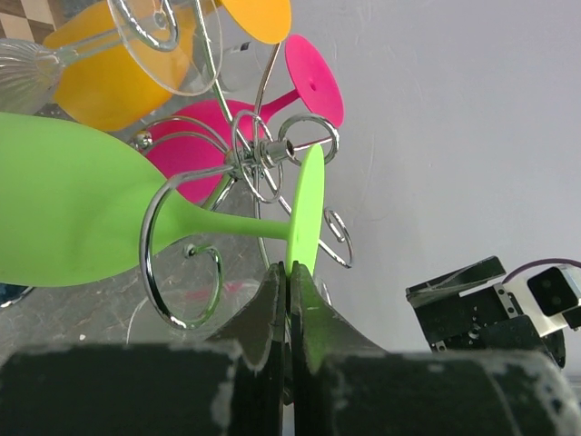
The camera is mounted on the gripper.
I need to know which is nearer the camera, the point at (531, 144) or the point at (80, 20).
A) the point at (80, 20)
B) the point at (531, 144)
Answer: A
is the point at (482, 129) nearer to camera compared to the point at (489, 339)
A) Yes
B) No
Answer: B
distance camera the point at (439, 345)
A) 0.67m
B) 0.40m
Answer: B
Where along the depth axis is the point at (132, 416), counting from the camera?
A) 0.03m
B) 0.06m
C) 0.01m
D) 0.13m
Answer: A
Estimate the distance from the camera to the point at (169, 264).
A) 0.85m
B) 0.60m
Answer: B
